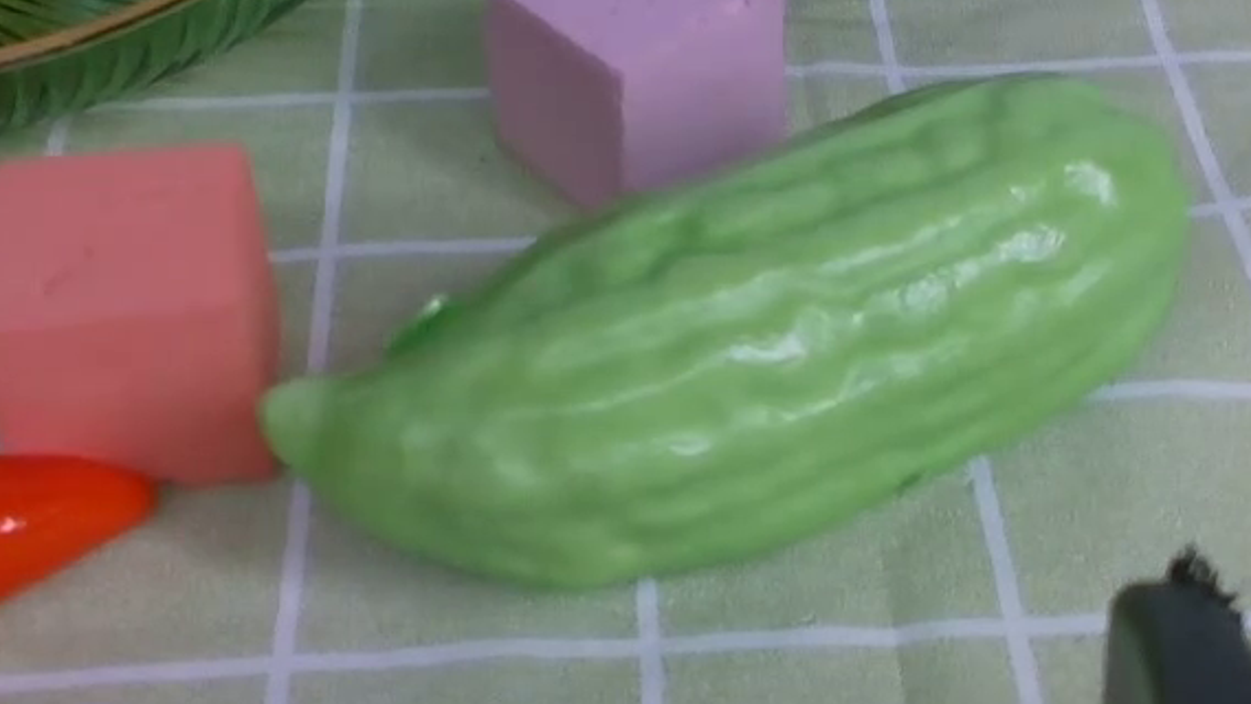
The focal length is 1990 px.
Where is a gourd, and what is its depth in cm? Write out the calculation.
Location: (781, 337)
Edge pixels: (342, 519), (1183, 182)
Span in the image = √((1183 - 342)² + (519 - 182)²) = 906 px
Real span ≈ 12.3 cm
Depth = focal length · real span / span in the image = 1990 · 12.3 / 906 = 27.0 cm
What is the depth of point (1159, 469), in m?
0.28
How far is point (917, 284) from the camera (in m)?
0.25
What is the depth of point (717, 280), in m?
0.25
